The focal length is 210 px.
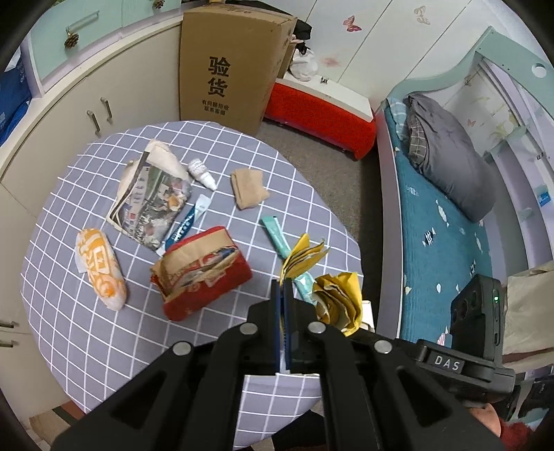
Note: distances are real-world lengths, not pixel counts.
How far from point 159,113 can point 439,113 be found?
5.681 feet

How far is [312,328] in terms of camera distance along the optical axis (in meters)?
0.079

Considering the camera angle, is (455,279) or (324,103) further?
(324,103)

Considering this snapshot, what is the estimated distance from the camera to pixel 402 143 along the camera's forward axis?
106.8 centimetres

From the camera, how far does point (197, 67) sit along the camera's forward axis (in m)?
0.709

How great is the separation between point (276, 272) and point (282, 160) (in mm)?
201

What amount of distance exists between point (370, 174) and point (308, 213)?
1402 mm

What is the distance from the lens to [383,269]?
872 mm

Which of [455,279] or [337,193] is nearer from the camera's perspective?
[455,279]

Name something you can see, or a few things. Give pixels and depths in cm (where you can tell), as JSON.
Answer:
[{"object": "brown scrap", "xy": [248, 189], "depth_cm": 31.0}, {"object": "red paper bag", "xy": [204, 274], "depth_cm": 22.1}, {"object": "cardboard box", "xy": [229, 66], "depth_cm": 70.6}, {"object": "worktop", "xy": [87, 326]}, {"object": "newspaper", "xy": [149, 198], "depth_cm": 26.2}, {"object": "small white bottle", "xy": [203, 173], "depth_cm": 29.6}]

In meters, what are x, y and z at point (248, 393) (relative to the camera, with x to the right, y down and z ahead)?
(-0.040, 0.210, 0.218)

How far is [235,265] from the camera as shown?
0.244m

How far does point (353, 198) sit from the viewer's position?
1.354 metres

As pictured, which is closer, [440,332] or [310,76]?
[440,332]

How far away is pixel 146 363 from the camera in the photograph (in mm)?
196

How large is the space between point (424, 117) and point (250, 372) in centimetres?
148.4

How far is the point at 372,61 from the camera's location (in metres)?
1.015

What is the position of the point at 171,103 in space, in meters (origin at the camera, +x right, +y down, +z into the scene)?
(-0.564, -0.679, 0.869)
